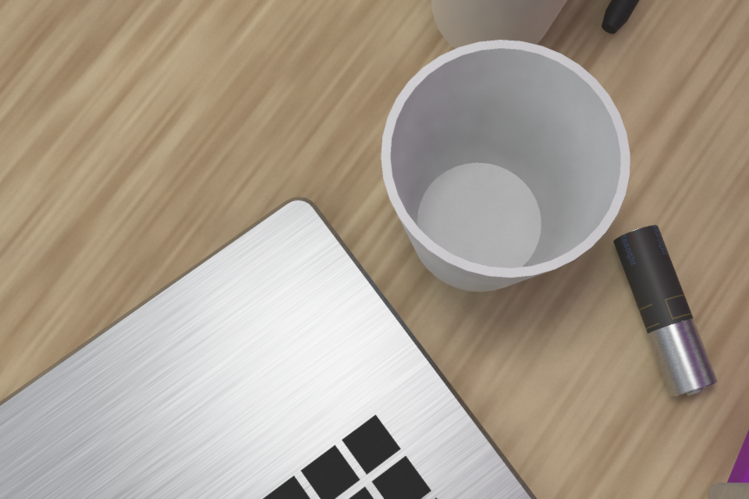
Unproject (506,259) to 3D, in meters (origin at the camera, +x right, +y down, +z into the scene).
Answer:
(0.053, 0.004, 0.409)

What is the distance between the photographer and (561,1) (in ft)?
1.25

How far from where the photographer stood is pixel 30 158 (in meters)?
0.42

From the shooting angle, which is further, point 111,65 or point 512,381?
point 111,65

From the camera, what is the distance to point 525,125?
0.38 meters

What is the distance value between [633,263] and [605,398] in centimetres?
5.4

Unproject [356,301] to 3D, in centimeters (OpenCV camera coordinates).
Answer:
(-0.7, 2.0, 39.7)

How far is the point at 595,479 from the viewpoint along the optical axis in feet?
1.29

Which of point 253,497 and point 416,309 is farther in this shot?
point 416,309

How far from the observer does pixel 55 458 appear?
1.259ft

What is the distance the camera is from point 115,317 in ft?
1.34

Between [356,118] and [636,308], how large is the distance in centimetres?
13.8

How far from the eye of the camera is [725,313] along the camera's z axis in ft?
1.34

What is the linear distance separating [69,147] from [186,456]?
138 mm

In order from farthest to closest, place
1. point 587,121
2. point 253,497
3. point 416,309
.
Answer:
point 416,309 → point 253,497 → point 587,121

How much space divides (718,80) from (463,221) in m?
0.12

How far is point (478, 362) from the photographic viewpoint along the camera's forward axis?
404 millimetres
